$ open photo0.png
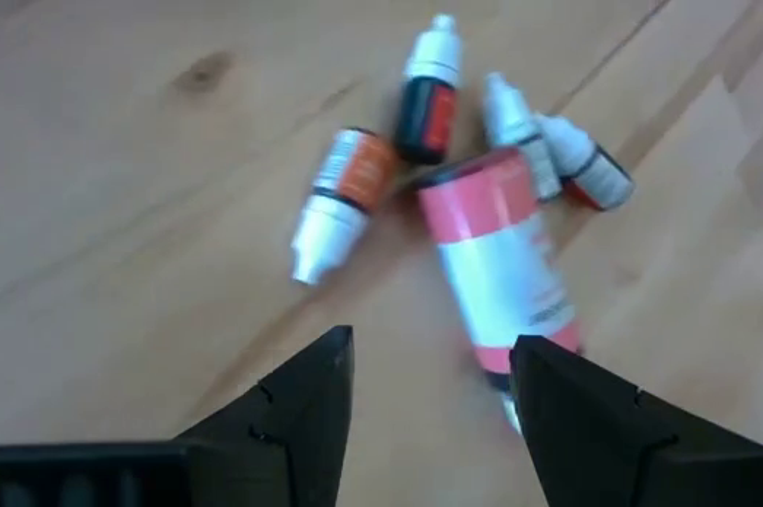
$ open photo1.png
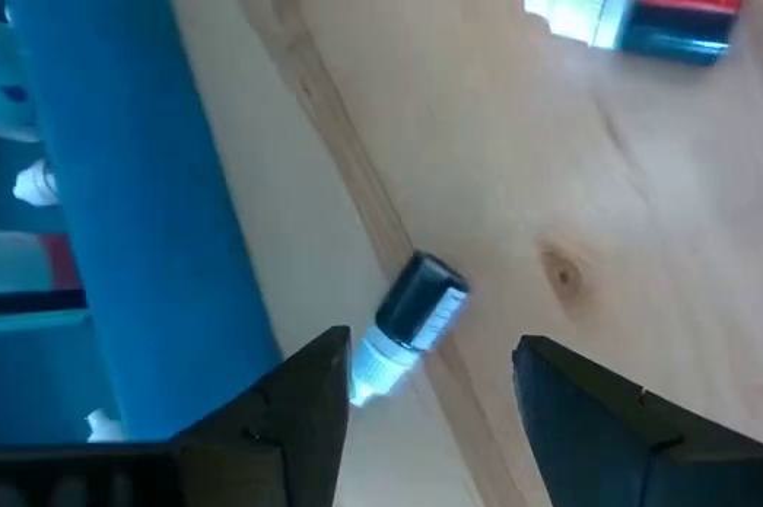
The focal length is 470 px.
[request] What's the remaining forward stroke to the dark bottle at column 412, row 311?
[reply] 0.8 inches
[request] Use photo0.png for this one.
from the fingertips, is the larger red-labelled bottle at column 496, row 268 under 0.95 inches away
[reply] no
